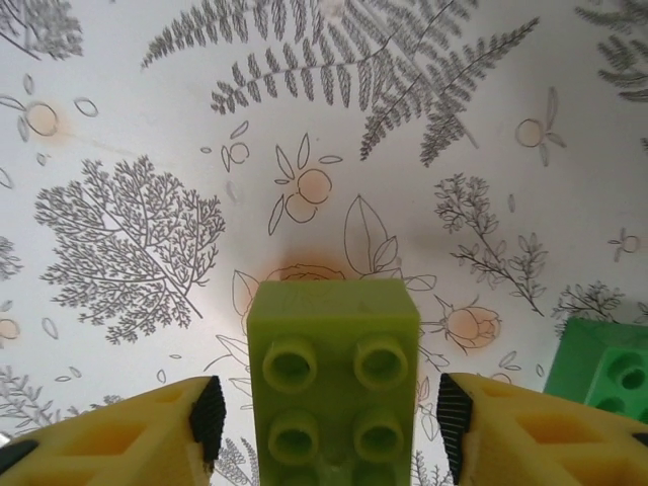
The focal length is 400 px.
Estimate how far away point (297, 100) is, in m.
0.114
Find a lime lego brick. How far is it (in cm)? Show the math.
Position in the image: (334, 375)
Opposite edges: (251, 382), (416, 382)
Span in the image = 416 - 251 = 165 px
Actual span ≈ 3.4 cm
Distance from the camera = focal length × actual span / span in the image = 400 × 3.4 / 165 = 8.2 cm
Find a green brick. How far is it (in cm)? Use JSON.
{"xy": [602, 370], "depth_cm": 12.0}
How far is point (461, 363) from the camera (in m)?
0.140
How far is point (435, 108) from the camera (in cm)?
11.6
